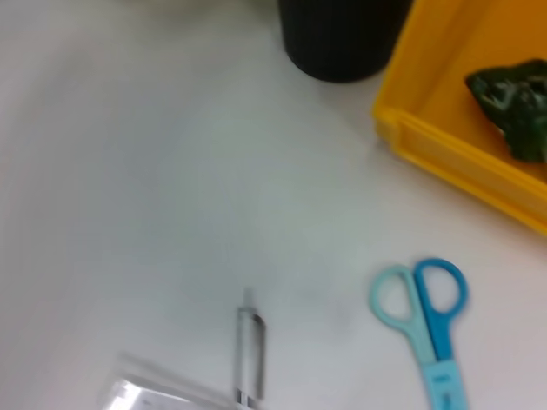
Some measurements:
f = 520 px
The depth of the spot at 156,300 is 30.6 cm.
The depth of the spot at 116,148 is 33.6 cm.
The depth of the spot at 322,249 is 30.4 cm.
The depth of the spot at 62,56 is 36.0 cm.
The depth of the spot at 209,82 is 34.3 cm.
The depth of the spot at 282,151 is 32.4 cm.
